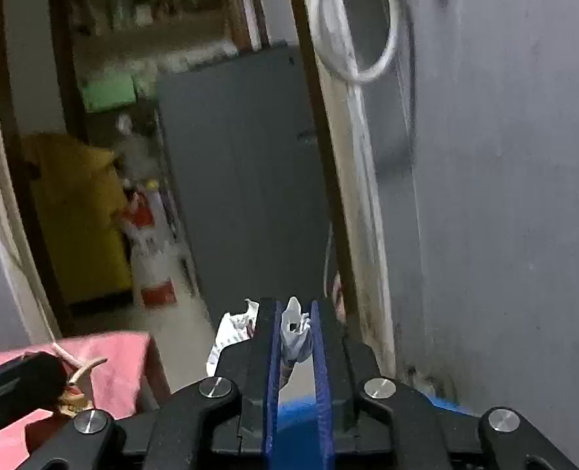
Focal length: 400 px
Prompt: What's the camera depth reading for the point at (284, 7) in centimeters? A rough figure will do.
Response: ~135 centimetres

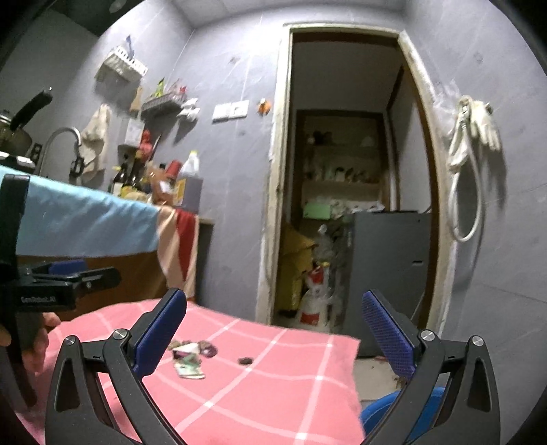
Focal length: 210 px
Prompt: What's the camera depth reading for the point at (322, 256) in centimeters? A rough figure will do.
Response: ~166 centimetres

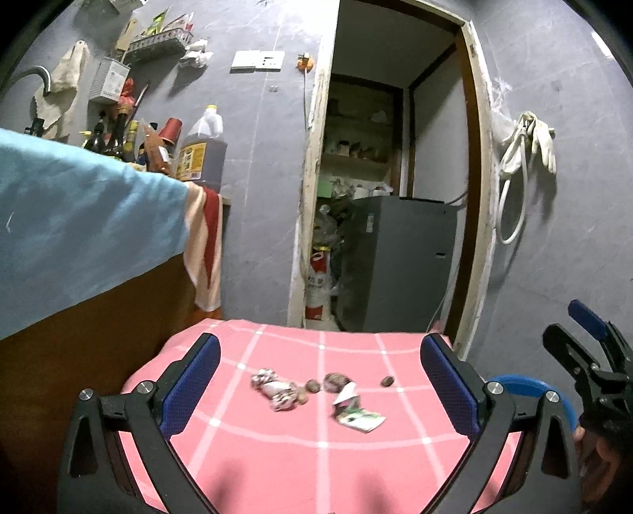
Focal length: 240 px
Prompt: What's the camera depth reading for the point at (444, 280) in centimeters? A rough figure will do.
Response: ~121 centimetres

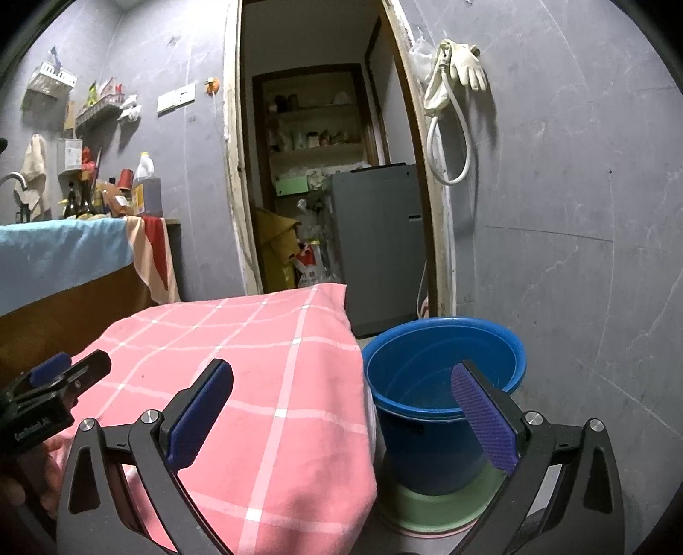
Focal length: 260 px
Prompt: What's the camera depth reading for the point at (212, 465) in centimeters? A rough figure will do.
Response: ~14 centimetres

